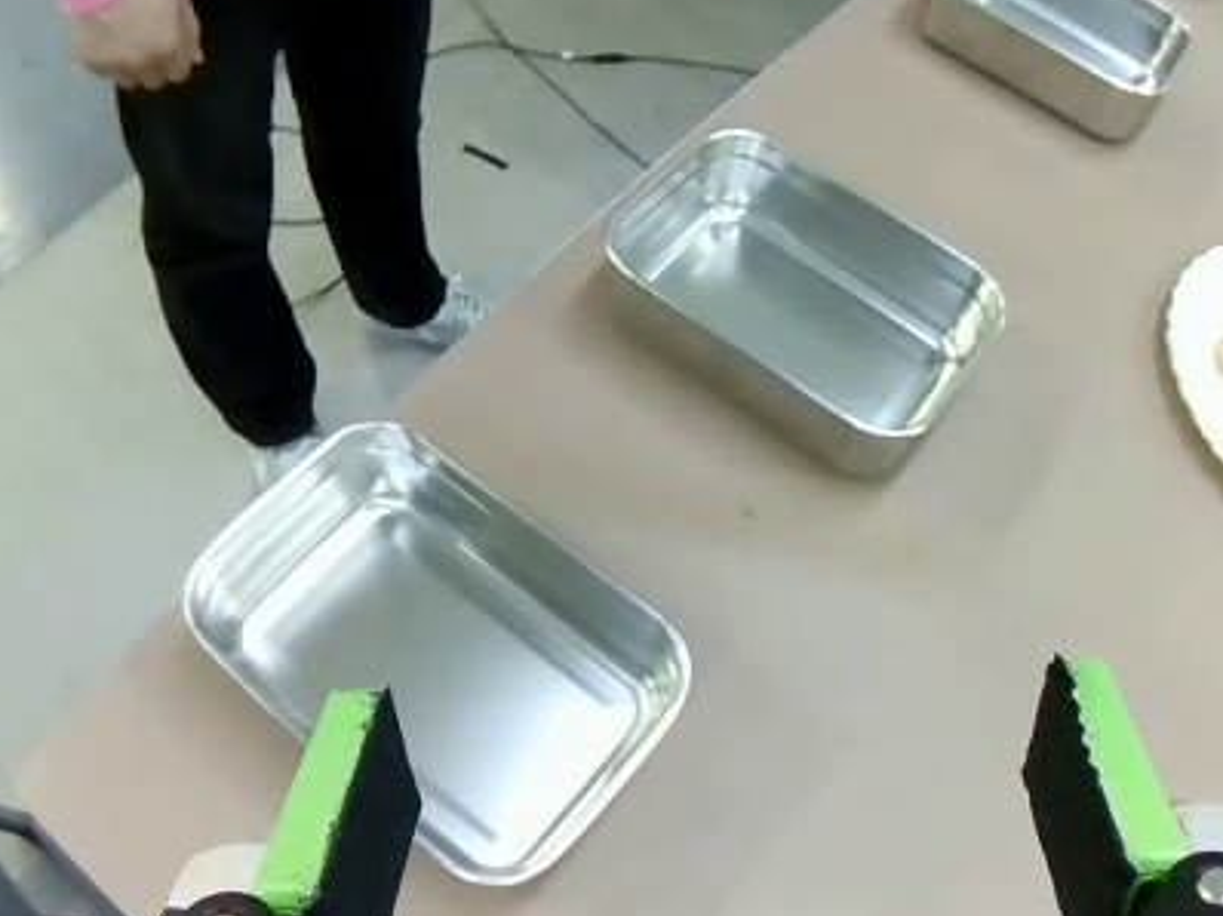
Input: What does the container at pixel (825, 315) measure lengthwise? Use a full sentence.
Output: The physical length of the container at pixel (825, 315) comes to roughly 19.1 cm.
Input: What distance is the container at pixel (825, 315) from the camera at? Use a full sentence.
Output: The range from the camera to the container at pixel (825, 315) is 59.2 cm.
